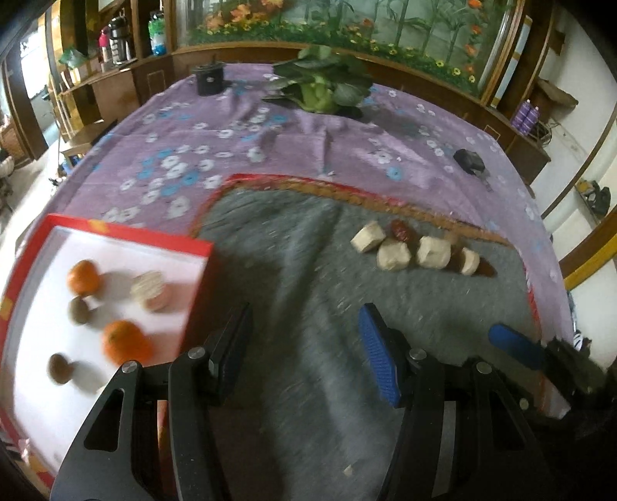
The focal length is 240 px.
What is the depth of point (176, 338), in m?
0.137
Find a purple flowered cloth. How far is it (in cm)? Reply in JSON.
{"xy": [150, 173], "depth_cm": 23.5}
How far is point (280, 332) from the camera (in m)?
0.156
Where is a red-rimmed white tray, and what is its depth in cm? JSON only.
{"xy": [138, 254], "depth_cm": 16.9}
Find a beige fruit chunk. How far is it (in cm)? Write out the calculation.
Position in the image: (371, 235)
Opposite edges: (355, 248), (380, 227)
Span in the image = √((380 − 355)² + (248 − 227)²) = 33 px
Physical span ≈ 2.7 cm
Depth = focal length × physical span ÷ span in the image = 240 × 2.7 ÷ 33 = 19.6 cm
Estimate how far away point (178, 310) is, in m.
0.149
